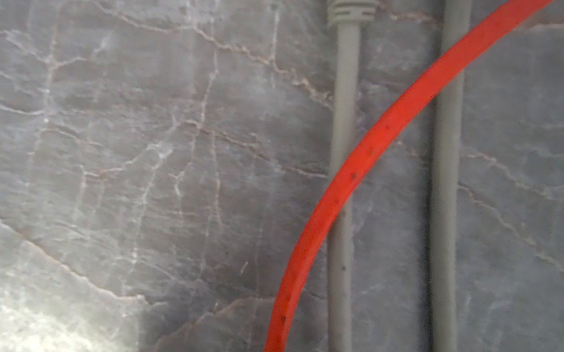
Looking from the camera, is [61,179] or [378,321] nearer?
[61,179]

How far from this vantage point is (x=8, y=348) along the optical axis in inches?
3.43

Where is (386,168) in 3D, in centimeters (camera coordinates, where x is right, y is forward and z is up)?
(2.9, 11.0, 0.2)

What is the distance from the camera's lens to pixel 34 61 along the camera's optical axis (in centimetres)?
8.6

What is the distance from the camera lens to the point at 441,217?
0.372 feet

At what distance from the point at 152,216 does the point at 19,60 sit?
57 millimetres

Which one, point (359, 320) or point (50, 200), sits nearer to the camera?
point (50, 200)

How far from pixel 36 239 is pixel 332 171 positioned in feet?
0.296

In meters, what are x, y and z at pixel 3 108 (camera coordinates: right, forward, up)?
(-0.081, 0.085, 0.019)

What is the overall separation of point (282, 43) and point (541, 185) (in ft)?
0.288

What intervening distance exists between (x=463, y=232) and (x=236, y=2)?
0.306 feet

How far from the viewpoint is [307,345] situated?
108 millimetres

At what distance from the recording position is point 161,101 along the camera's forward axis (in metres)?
0.095

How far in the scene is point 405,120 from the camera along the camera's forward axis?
93mm

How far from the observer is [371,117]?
0.109 meters

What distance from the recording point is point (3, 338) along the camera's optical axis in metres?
0.087

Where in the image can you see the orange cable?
(348, 170)
